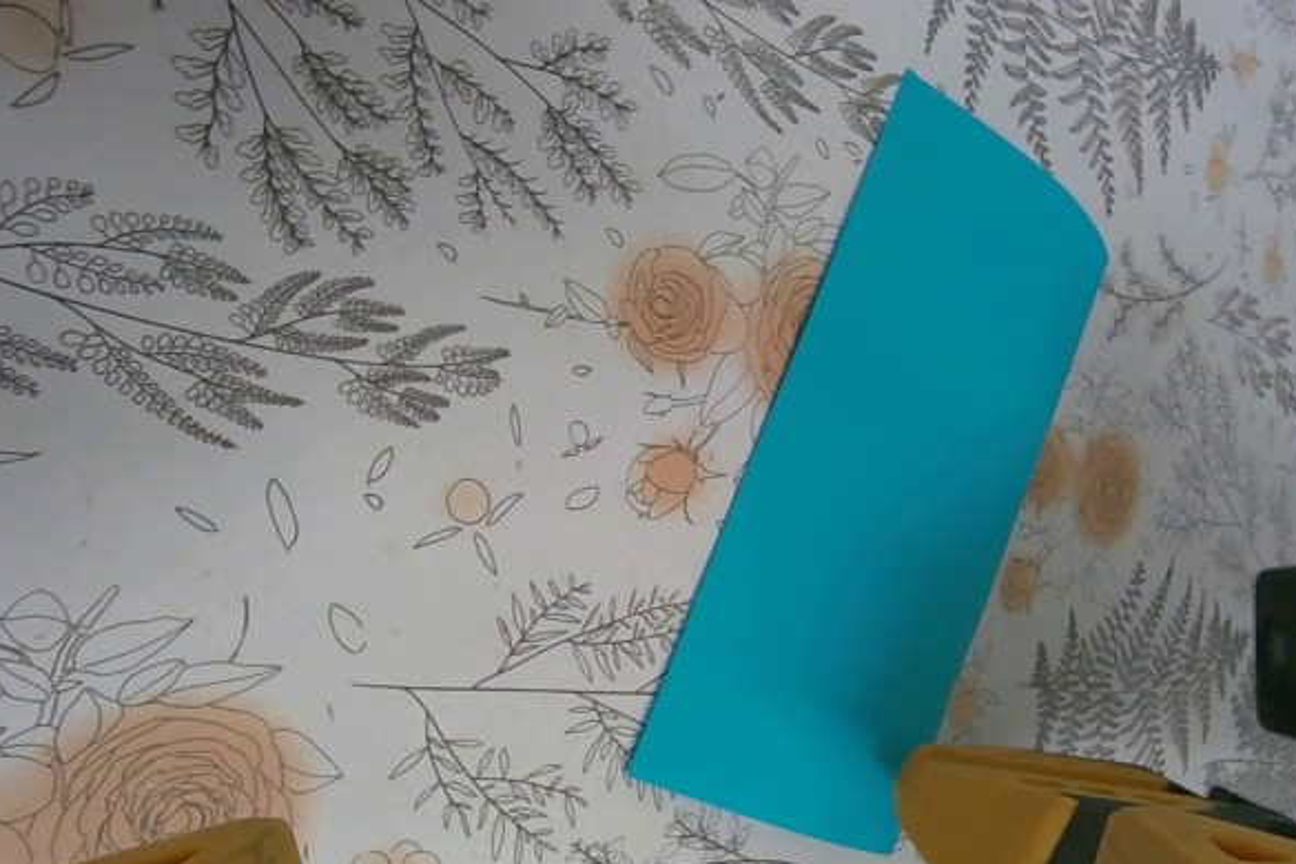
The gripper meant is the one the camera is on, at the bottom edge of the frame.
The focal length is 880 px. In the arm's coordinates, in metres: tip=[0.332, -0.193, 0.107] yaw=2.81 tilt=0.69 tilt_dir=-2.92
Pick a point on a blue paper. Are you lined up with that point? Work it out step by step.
Blue paper: pixel (825, 643)
Spot straight below the gripper: (417, 671)
Offset right in the picture ~ 0.110 m
Offset up in the picture ~ -0.011 m (measured in the arm's xy plane; from this camera angle, the point appears above the landing spot)
Picture right, in the arm's axes = (cos(yaw), sin(yaw)) = (cos(2.81), sin(2.81)) = (-0.946, 0.326)
Picture up, in the arm's axes = (-sin(yaw), cos(yaw)) = (-0.326, -0.946)
Move = offset right * picture right + offset up * picture up = 0.110 * (-0.946, 0.326) + (-0.011) * (-0.326, -0.946) = (-0.100, 0.046) m
Target = tip + move = (0.332, -0.193) + (-0.100, 0.046) = (0.232, -0.147) m
Distance to move = sqrt((-0.100)**2 + 0.046**2) = 0.110 m
Lined up (within 0.02 m)? 0.110 >= 0.02, so no
